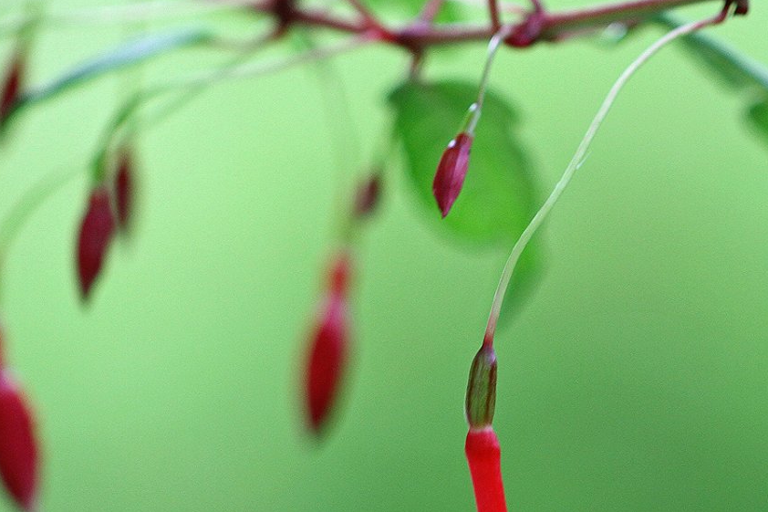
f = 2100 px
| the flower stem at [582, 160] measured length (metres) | 0.04 |
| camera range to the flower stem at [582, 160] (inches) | 7 |
